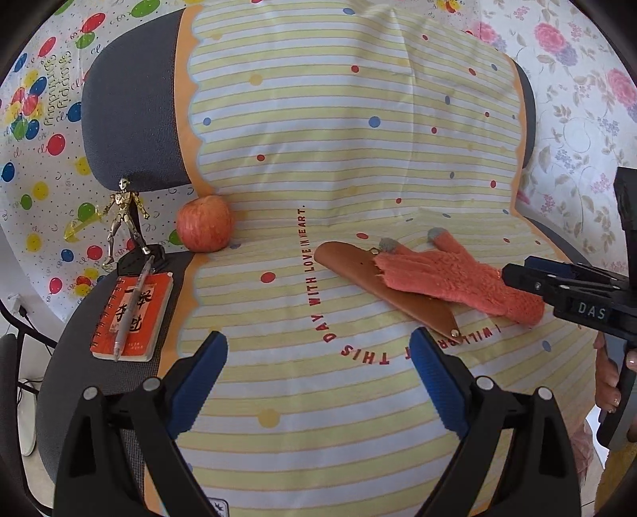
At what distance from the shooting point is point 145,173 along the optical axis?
24.1 centimetres

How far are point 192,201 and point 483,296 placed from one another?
340mm

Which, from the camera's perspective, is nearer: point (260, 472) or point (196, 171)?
point (260, 472)

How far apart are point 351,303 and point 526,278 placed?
0.147m

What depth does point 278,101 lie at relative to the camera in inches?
8.82

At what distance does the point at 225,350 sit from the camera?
0.105 meters

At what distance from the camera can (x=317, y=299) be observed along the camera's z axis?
8.52 inches

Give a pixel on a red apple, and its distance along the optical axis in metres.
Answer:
(205, 228), 0.255 metres

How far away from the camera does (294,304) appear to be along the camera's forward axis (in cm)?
21.4

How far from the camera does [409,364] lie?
156 mm

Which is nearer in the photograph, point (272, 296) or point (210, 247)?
point (272, 296)

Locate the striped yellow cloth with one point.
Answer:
(338, 139)

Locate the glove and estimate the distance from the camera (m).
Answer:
(450, 278), 0.202 m

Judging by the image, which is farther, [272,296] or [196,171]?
[196,171]

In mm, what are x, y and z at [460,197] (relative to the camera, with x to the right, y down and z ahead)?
(245, -123, 358)

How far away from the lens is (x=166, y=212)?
16.56 inches

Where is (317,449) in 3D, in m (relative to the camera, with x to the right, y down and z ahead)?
(0.000, 0.112, 0.121)

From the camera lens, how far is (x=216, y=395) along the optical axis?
0.150 m

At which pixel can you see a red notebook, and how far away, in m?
[133,314], 0.186 m

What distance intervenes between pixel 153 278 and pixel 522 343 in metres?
0.380

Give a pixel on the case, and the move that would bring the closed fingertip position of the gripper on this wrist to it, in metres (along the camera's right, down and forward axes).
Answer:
[350, 264], offset (0.029, -0.038, 0.082)

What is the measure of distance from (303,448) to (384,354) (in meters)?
0.087
